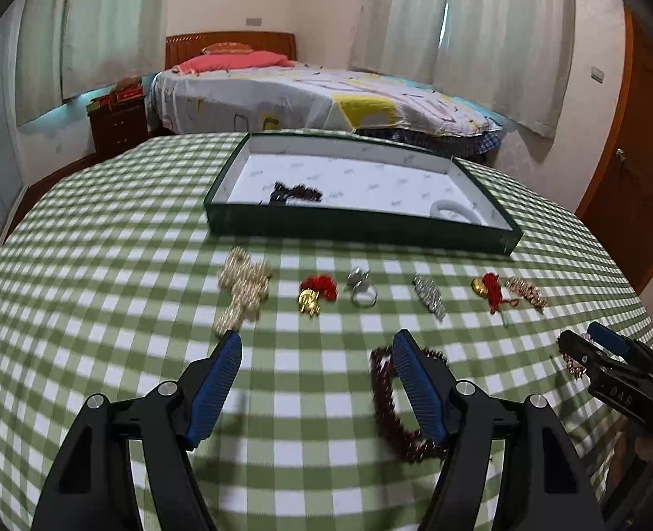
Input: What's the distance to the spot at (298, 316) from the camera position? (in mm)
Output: Roughly 178 mm.
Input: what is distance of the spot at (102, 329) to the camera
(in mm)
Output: 141 mm, roughly.
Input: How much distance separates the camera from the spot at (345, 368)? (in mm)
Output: Approximately 155 mm.
